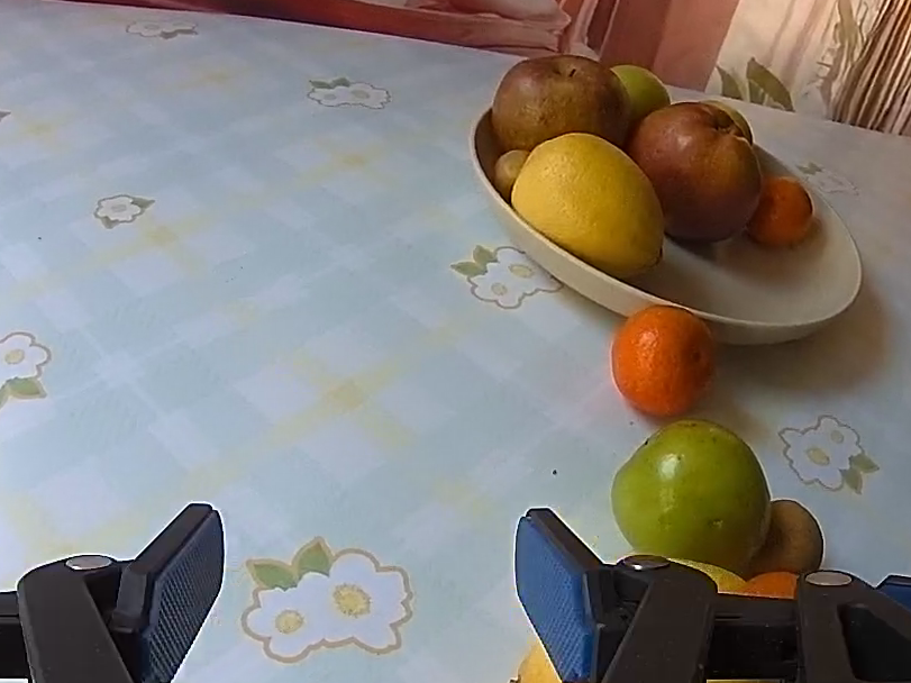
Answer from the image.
Scrolling through this picture from its lower end, which of the lemon near column 585, row 196 or the larger fruit near column 692, row 495 do you come across first? Answer in JSON.
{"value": "the larger fruit"}

Scrolling through this picture from its upper end, which of the small round fruit near column 661, row 358 or the larger fruit near column 692, row 495 do you come across first? Answer in JSON.
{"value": "the small round fruit"}

Starting from the middle of the photo, should the arm slide left or right to touch the small round fruit near column 661, row 358? Answer in JSON.
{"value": "right"}

If this photo were placed immediately to the right of another photo, would the small round fruit near column 661, row 358 be closer to the join than to this photo's outer edge? Answer in JSON.
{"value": "no"}

